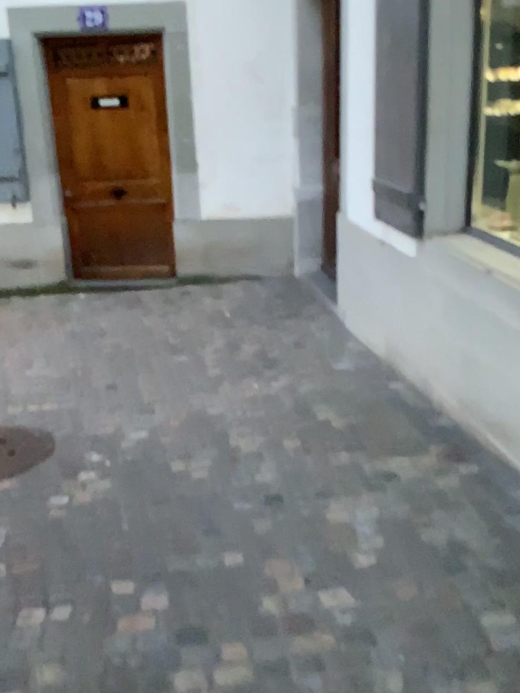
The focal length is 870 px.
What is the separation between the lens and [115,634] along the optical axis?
2478 millimetres

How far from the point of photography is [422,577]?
2.67 m

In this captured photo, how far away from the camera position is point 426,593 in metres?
2.57

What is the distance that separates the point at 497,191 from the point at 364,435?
1.31m

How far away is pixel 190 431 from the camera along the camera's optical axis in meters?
4.02

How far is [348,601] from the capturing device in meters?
2.56

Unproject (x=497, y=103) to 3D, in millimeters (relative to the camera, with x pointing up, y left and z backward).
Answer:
(1093, -1070, -3938)

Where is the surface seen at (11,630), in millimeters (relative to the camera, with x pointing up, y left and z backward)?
(-823, 718, -2542)

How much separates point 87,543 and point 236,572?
0.59 m

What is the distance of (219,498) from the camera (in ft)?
10.9

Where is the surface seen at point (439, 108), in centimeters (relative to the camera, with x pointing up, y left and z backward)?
(106, -80, -386)

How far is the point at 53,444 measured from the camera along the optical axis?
13.1 feet

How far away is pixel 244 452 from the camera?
3.74 meters

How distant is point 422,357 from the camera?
426 cm
